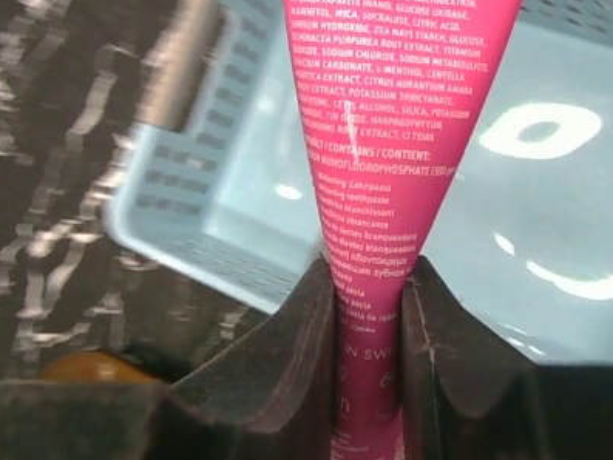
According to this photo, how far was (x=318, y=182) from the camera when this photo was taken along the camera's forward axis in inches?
4.53

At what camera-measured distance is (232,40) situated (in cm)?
39.8

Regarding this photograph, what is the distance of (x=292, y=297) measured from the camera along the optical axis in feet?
0.383

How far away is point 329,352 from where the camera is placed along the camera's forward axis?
4.05 inches

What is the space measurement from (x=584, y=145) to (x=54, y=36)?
0.385m

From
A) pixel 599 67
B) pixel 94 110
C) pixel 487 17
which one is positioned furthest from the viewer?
pixel 94 110

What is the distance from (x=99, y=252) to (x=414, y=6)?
0.410 m

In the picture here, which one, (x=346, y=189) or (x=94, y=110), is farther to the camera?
(x=94, y=110)

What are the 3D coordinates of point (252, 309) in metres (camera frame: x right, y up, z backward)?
(-0.033, -0.050, -0.437)

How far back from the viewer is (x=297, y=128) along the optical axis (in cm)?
42.9

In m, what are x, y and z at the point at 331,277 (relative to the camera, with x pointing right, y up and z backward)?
(0.005, -0.008, -0.124)

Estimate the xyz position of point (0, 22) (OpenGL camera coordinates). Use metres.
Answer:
(-0.232, 0.160, -0.527)

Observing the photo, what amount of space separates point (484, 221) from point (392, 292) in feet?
0.919

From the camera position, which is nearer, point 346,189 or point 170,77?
point 346,189

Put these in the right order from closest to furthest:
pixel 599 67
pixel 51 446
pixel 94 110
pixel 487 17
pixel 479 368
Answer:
pixel 51 446, pixel 479 368, pixel 487 17, pixel 599 67, pixel 94 110

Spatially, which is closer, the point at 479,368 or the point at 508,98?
the point at 479,368

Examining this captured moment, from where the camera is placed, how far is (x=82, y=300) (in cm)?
48.3

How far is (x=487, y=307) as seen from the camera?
379mm

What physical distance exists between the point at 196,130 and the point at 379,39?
30.6 cm

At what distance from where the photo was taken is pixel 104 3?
19.43 inches

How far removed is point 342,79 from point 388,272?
3.4 cm

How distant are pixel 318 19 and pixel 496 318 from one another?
0.302 meters

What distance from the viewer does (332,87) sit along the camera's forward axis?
0.109 metres
